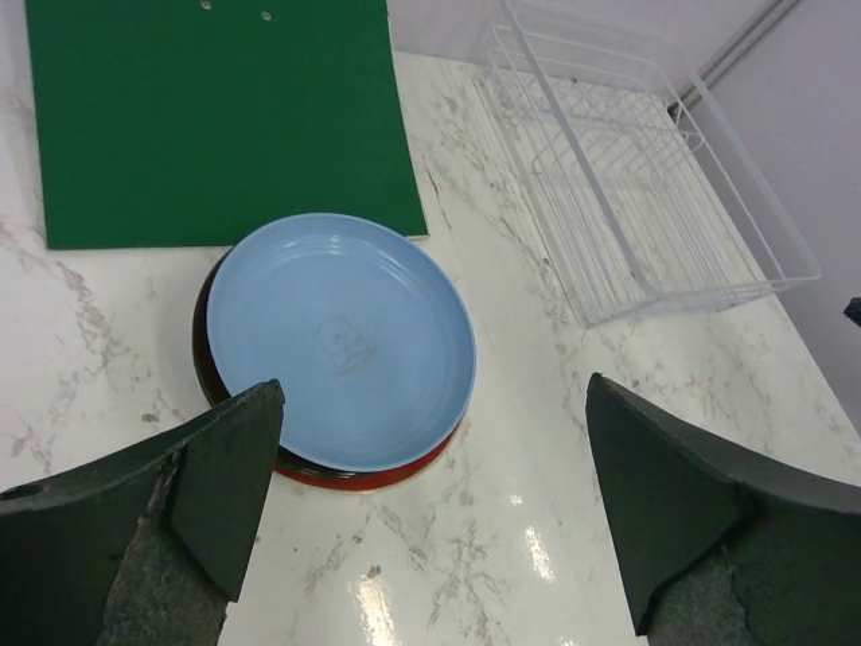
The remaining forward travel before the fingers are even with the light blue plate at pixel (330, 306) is 0.18 meters.
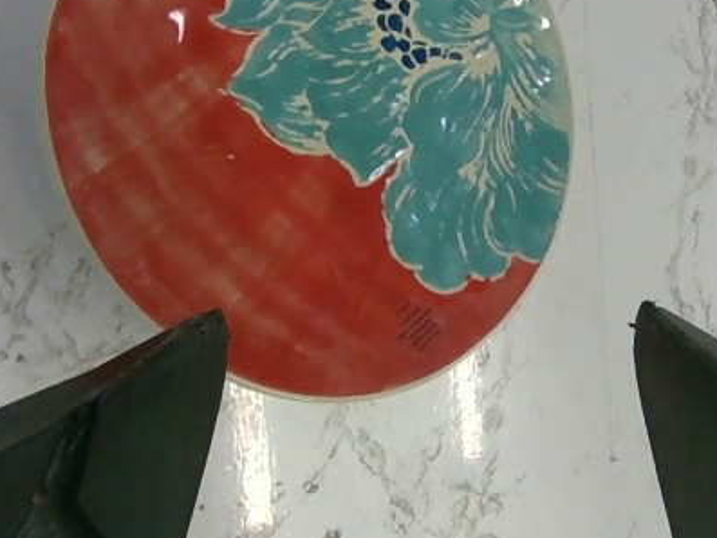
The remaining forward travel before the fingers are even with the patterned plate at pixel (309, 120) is 0.13 meters.
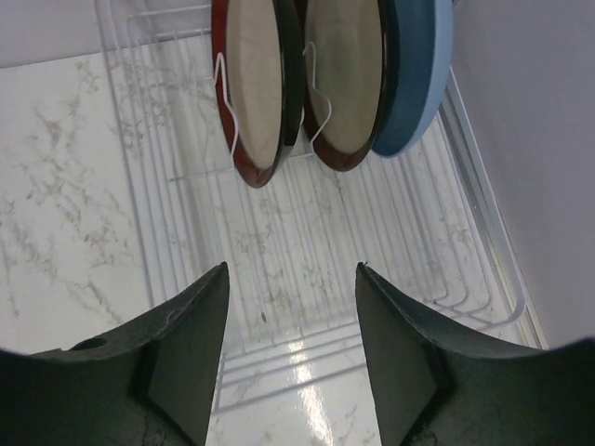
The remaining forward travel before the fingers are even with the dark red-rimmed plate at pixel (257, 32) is 0.24 meters.
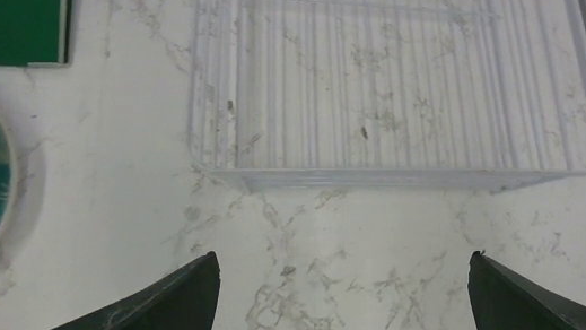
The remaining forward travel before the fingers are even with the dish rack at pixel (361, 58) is 0.33 meters.
